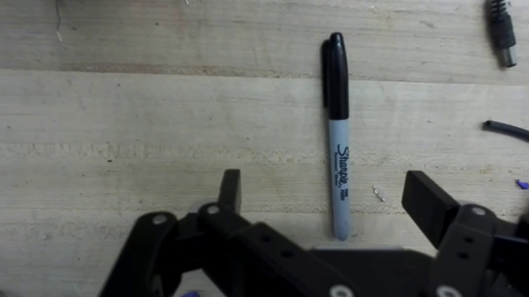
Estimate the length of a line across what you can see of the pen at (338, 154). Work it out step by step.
Real size ≈ 13.6 cm
Endpoints: (333, 33), (342, 240)
Size in pixels = √((342 − 333)² + (240 − 33)²) = 207 px
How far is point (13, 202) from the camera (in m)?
0.203
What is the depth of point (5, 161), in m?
0.195
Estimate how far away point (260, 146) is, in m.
0.199
